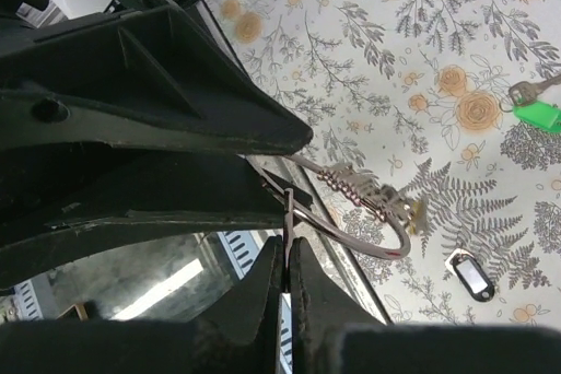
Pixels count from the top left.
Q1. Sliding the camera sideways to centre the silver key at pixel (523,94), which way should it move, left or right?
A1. right

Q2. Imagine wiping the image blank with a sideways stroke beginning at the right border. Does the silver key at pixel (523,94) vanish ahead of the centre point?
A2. yes

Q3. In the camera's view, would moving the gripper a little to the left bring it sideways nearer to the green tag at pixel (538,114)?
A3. no

